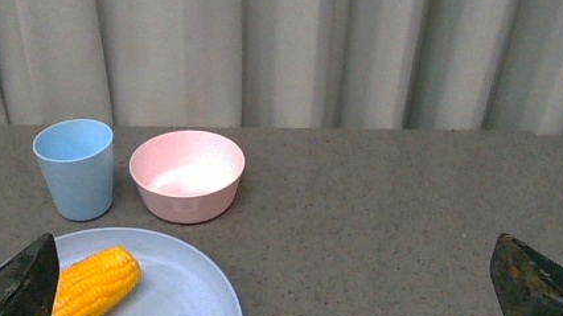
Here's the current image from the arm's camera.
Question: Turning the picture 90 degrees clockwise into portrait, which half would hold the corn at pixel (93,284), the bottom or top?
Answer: top

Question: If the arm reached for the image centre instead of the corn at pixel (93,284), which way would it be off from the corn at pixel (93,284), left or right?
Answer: right

